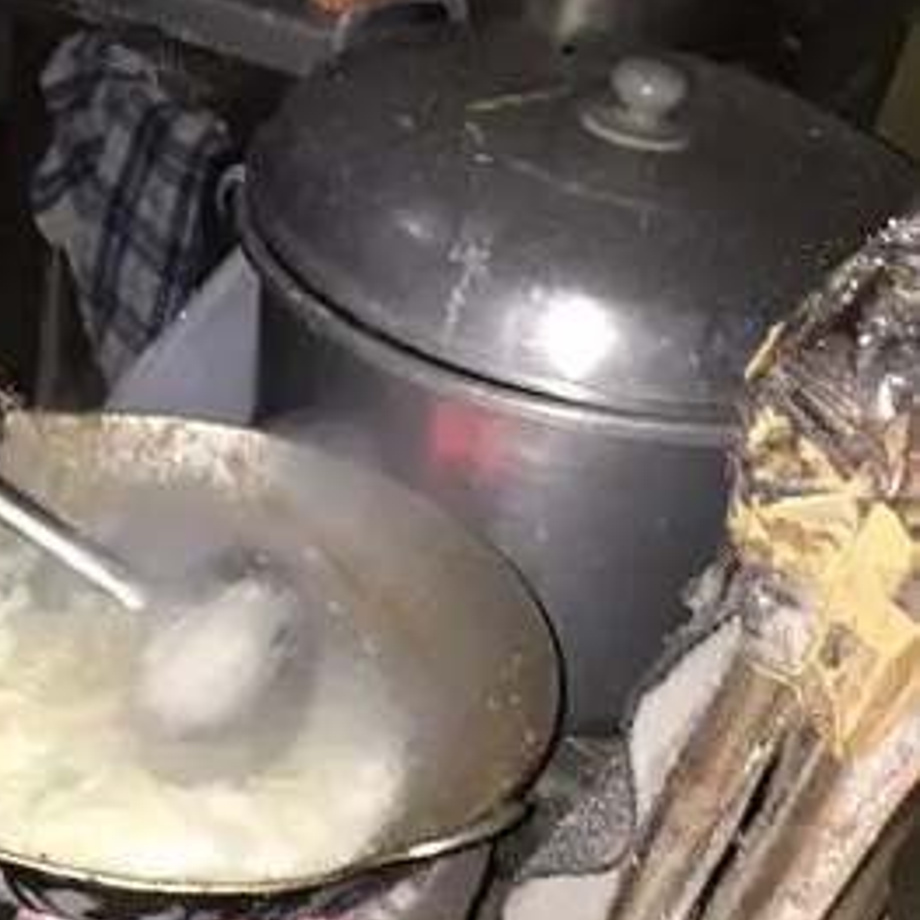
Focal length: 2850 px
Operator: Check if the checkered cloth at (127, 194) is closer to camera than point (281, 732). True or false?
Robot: False
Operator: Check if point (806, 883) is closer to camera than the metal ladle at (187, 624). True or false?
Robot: True
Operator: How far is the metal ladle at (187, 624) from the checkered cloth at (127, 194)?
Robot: Approximately 699 millimeters
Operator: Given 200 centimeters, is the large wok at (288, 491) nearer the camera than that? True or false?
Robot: True
